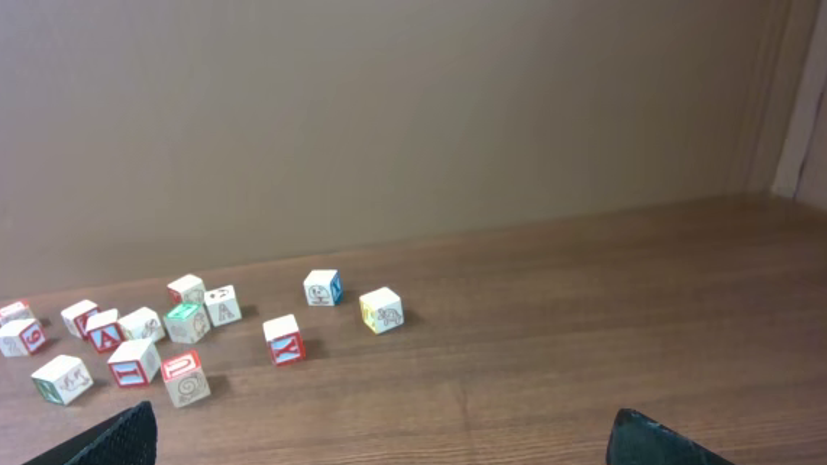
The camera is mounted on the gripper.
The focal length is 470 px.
- Tell me whether the jaws would still fall short of the top cube at pixel 323,280 once pushed 20 cm along their axis.
- Yes.
- Do you know how far the fingertips are from the pale cube at pixel 381,306?
- ~35.4 cm.
- Which way to the top cube at pixel 323,280 from the tool tip, left or right?
- Left.
